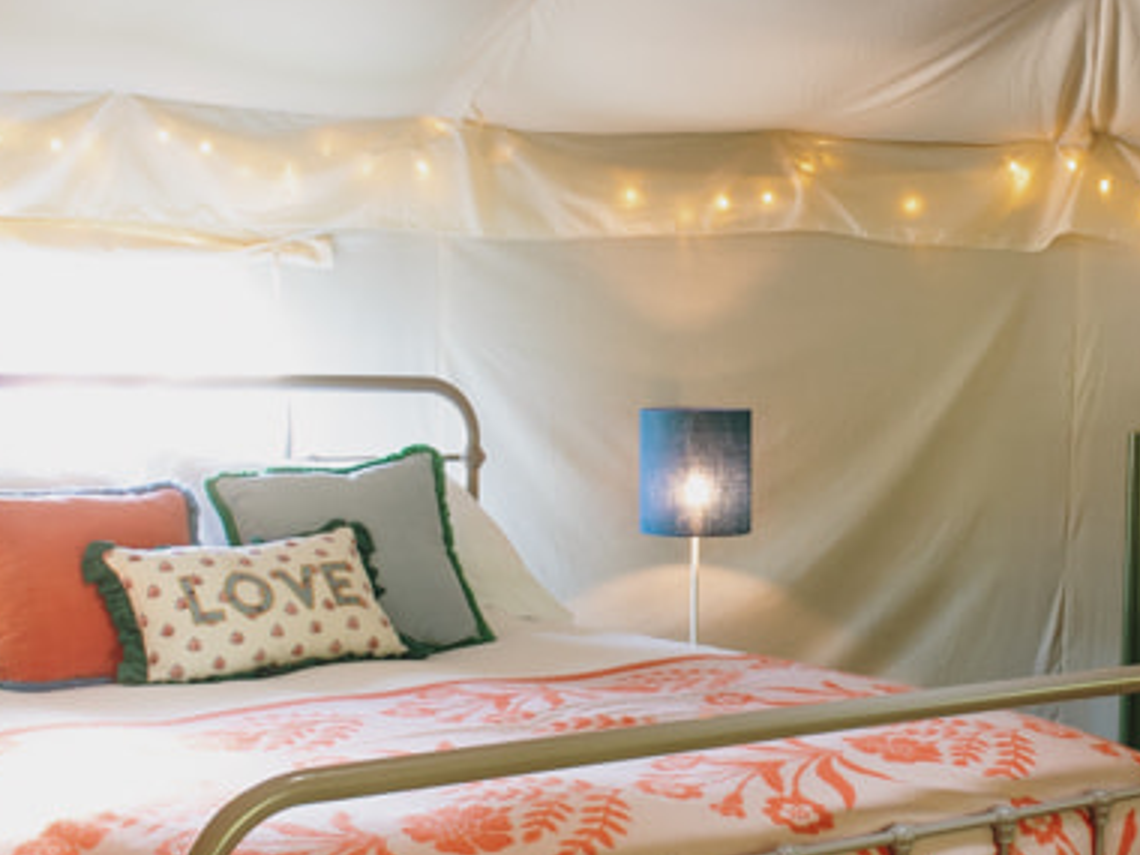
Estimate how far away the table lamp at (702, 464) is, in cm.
438.3
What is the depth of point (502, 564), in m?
4.00
